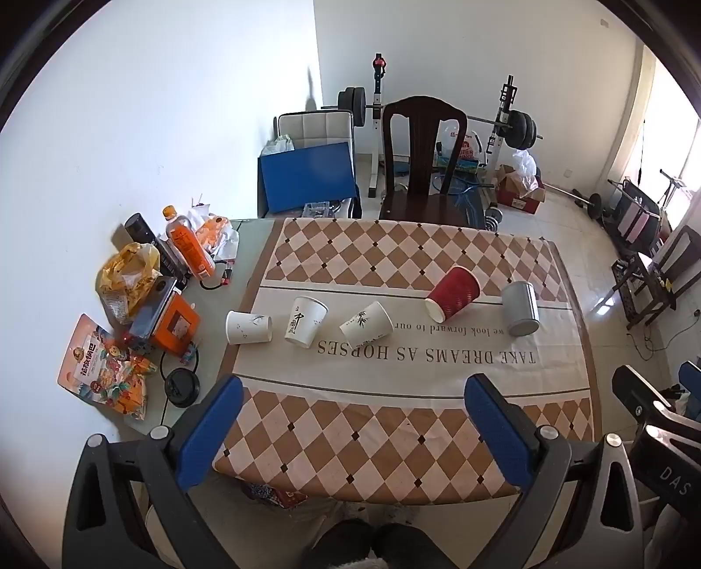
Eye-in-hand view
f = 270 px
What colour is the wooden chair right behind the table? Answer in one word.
Brown
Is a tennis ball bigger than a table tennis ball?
Yes, a tennis ball is bigger than a table tennis ball.
Verify: the spot at pixel (565,184) has smaller depth from the camera than the tablecloth located at (394,442).
no
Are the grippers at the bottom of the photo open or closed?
The blue-padded jaws look open, with nothing held between them.
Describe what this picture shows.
A table with a diamond-patterned cover holds several cups and a grey cylindrical object, with a cluttered side surface to the left and a chair and barbell behind it.
